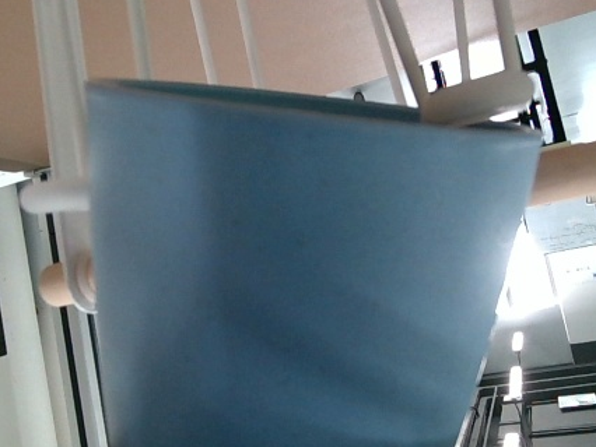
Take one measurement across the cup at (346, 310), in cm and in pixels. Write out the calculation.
Physical size ≈ 6.4 cm
Opposite edges: (98, 310), (494, 310)
Apparent size = 494 − 98 = 396 px
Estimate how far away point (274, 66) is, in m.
0.475
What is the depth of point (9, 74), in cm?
39.2
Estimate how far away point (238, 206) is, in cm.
7.2
